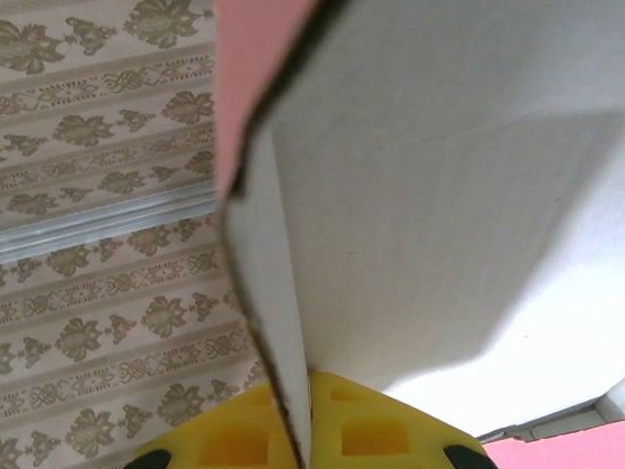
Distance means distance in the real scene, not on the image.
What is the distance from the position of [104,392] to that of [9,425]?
0.465 feet

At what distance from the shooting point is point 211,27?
0.45 meters

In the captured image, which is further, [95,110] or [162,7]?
[95,110]

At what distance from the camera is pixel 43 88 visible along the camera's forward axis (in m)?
0.46

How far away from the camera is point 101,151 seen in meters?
0.59

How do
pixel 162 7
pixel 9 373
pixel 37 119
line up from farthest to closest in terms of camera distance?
1. pixel 9 373
2. pixel 37 119
3. pixel 162 7

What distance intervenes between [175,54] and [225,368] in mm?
458

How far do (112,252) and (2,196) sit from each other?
18.1cm

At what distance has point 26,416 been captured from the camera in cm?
63.8

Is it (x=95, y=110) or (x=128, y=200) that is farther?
(x=128, y=200)

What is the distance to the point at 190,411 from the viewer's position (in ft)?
2.15

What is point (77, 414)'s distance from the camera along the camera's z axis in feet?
2.11

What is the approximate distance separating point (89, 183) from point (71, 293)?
0.19 meters

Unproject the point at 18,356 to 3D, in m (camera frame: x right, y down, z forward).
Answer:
(-0.459, 0.191, 0.664)

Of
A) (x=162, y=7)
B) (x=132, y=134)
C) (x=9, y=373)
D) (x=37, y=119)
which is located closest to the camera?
(x=162, y=7)

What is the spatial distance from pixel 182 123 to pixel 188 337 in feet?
1.09

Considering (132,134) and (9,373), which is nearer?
(132,134)

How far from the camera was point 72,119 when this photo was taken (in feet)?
1.68

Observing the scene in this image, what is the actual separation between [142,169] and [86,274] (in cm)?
21.1

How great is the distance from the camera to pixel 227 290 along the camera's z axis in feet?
2.37

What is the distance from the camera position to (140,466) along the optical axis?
60 millimetres

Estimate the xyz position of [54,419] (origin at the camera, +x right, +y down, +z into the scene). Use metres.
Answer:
(-0.387, 0.277, 0.640)

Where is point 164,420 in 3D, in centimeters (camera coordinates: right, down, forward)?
(-22.4, 28.0, 65.0)
